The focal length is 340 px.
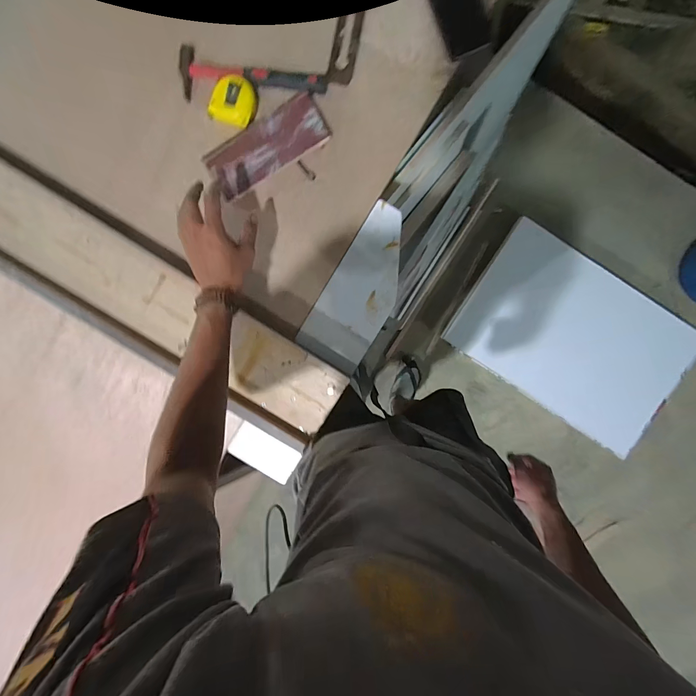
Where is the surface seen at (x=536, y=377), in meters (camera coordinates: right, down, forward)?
(0.955, 0.151, 1.715)

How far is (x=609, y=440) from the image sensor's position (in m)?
1.66

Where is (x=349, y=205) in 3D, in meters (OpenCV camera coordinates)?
(0.002, -0.250, 0.594)

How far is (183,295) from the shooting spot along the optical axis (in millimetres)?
590

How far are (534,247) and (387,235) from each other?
1.17 metres

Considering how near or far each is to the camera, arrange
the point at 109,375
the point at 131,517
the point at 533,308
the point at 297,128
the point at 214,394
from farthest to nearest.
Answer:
the point at 533,308 > the point at 109,375 > the point at 297,128 > the point at 214,394 > the point at 131,517

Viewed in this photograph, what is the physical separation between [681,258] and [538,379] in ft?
2.58

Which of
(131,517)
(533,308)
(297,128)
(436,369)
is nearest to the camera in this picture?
(131,517)

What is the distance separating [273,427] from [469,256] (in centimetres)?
119.7

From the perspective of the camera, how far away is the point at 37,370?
619mm

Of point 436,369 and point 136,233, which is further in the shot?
point 436,369

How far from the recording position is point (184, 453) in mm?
351

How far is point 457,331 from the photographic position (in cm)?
144.9

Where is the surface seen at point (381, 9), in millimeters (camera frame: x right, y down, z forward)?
(55, -561, 561)

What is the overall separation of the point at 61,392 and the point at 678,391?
87.12 inches

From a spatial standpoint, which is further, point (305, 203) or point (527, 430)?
point (527, 430)

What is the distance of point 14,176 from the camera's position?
0.55 m

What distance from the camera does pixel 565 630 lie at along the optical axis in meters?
0.21

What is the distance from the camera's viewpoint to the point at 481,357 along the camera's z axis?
57.80 inches

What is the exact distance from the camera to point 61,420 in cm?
62.0

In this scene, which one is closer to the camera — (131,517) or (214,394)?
(131,517)

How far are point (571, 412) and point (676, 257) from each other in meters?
0.83

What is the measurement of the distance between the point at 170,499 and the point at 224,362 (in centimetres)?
20.4
